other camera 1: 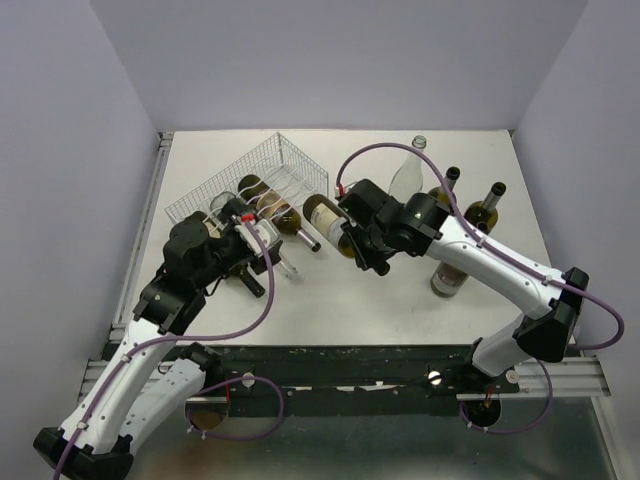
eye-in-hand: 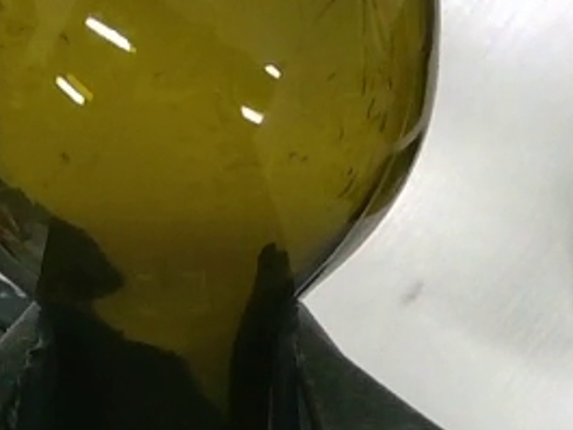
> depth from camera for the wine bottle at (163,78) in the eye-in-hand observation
9.1 cm
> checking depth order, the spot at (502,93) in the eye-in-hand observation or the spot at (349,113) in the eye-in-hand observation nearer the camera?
The spot at (349,113) in the eye-in-hand observation
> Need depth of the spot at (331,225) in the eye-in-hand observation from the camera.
11.0 cm
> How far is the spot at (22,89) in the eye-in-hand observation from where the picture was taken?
9.2 cm
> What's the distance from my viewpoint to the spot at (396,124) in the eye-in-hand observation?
10.9 cm
